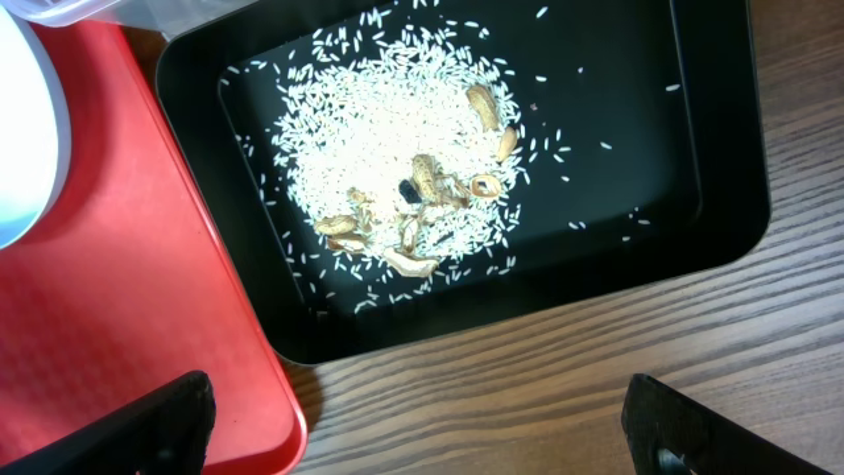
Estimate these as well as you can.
depth at the red tray at pixel (127,314): 0.296 m.
depth at the black tray at pixel (678,177): 0.236 m.
required lateral move for the red tray at pixel (127,314): Left.
the black tray at pixel (678,177) above/below tool axis (wrist cam): 0.003 m up.
the black tray at pixel (678,177) left/right of gripper: Right.
